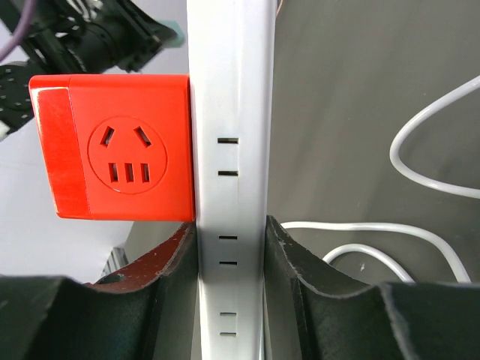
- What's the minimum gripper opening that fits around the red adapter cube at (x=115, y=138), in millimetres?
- It's about 59 mm across.
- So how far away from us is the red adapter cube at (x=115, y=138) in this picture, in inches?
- 4.4 in, roughly.
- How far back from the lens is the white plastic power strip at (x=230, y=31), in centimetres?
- About 9.7 cm from the camera.
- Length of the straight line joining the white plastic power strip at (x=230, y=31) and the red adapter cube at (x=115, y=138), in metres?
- Around 0.058 m.
